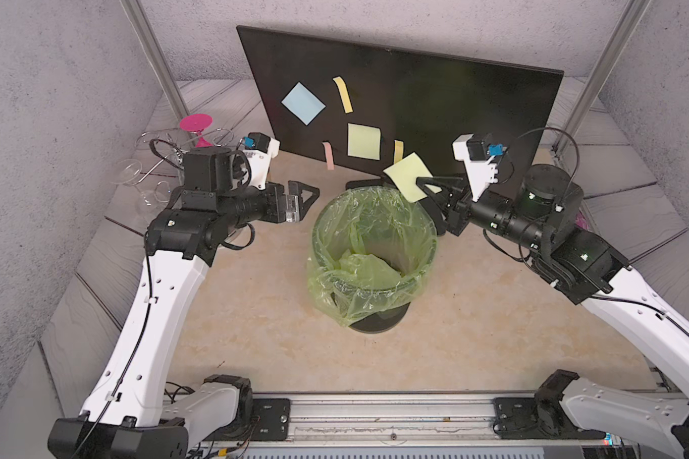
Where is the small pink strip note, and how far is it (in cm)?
(329, 158), 93.2 cm
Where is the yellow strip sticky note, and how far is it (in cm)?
(347, 104), 77.2 cm
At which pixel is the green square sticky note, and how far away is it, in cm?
(364, 141), 82.9 cm
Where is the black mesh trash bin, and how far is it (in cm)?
(372, 246), 88.4 cm
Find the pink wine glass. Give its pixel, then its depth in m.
(197, 122), 0.910 m
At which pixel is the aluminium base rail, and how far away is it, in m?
(281, 420), 0.740 m
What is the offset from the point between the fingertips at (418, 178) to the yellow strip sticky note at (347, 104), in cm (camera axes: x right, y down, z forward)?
-12.1, -14.9, 14.8
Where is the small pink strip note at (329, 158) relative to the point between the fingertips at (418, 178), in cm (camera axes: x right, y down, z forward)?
-16.9, -4.7, 30.7
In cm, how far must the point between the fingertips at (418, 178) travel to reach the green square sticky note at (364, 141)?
23.5
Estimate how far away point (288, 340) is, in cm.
85.2
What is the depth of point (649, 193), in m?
0.898
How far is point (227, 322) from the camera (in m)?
0.879
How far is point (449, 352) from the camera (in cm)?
83.6
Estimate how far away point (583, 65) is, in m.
1.043
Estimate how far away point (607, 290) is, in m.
0.448
